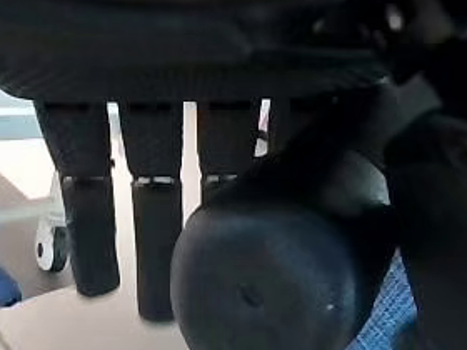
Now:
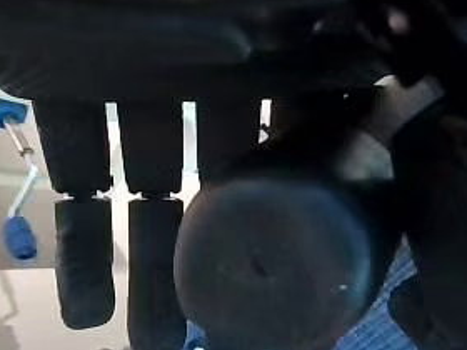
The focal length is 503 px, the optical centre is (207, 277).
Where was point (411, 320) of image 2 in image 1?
on the gripper
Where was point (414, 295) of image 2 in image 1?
on the gripper
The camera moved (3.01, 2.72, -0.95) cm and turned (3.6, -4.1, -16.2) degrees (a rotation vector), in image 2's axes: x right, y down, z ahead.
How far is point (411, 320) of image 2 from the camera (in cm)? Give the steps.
In image 1: it moves with the camera, so can't triangulate
Depth ≈ 9.0 cm
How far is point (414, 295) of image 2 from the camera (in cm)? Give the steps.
In image 1: it moves with the camera, so can't triangulate
Depth ≈ 8.9 cm
